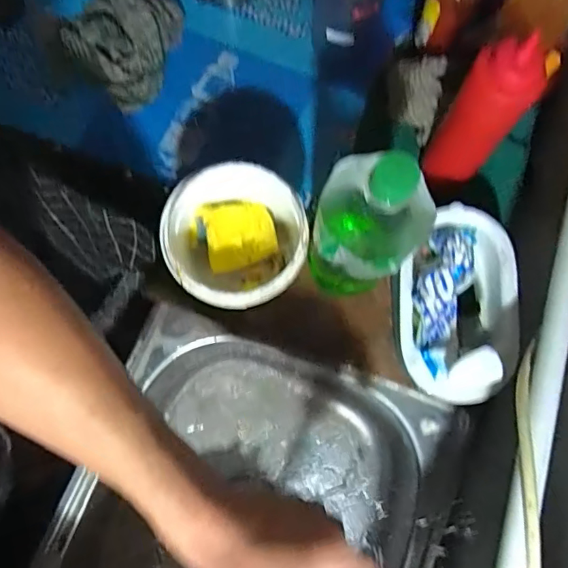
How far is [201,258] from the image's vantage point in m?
0.536

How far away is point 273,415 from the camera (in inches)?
27.55

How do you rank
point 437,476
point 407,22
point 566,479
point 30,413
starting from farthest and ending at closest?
point 407,22, point 437,476, point 566,479, point 30,413

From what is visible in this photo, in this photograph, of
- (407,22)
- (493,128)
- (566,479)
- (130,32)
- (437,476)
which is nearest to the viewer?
(566,479)

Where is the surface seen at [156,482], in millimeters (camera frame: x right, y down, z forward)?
(-78, 120, 301)

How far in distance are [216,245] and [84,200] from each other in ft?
0.983

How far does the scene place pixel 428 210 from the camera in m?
0.393

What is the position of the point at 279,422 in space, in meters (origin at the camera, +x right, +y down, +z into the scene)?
(-0.007, 0.194, 0.699)

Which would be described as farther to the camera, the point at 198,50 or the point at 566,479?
the point at 198,50

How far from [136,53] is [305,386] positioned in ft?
1.583

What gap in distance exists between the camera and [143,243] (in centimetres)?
74.4

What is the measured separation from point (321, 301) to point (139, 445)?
13.42 inches

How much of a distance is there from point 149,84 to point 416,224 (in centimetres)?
41.8

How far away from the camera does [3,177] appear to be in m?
0.680

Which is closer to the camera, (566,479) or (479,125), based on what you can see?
(566,479)

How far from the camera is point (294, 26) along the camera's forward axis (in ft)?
2.302

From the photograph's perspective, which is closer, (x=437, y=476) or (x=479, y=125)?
(x=479, y=125)

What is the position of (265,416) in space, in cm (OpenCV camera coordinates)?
(-2.6, 18.5, 69.9)

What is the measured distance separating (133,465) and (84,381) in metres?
0.059

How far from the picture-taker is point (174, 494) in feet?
0.991

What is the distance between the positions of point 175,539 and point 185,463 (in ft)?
0.144

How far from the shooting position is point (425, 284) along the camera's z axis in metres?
0.494

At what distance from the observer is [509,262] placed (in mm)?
514
